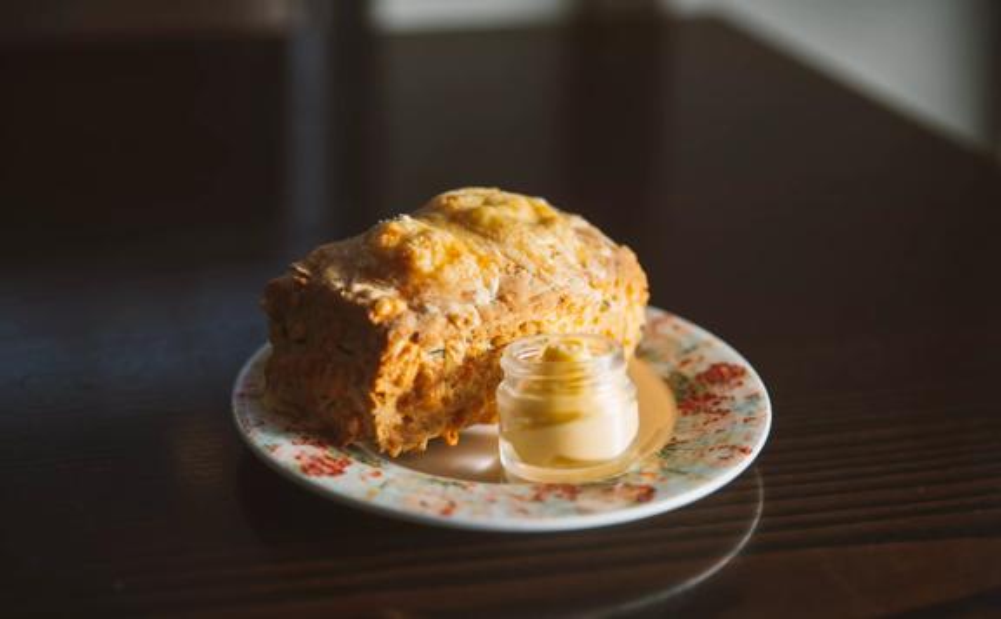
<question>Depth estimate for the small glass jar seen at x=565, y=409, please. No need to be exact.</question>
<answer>68cm.</answer>
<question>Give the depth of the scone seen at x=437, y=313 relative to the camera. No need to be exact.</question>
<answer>69cm.</answer>
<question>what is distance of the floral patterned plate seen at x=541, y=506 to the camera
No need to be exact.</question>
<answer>65cm.</answer>
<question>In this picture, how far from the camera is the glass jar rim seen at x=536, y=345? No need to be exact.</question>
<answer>69cm.</answer>
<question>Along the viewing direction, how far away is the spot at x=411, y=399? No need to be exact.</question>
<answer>69cm.</answer>
